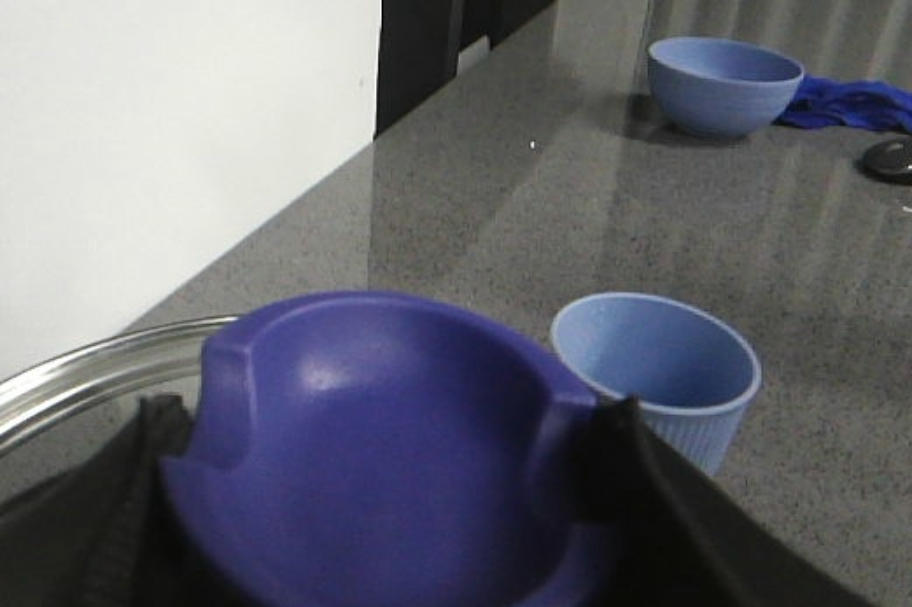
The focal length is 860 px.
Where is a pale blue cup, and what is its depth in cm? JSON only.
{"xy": [650, 348], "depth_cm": 39.1}
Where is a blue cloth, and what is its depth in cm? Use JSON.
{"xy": [869, 104], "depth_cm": 90.1}
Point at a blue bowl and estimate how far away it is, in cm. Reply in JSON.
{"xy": [720, 86], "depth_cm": 79.8}
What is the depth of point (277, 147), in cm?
64.4
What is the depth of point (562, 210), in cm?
69.9
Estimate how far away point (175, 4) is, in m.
0.49
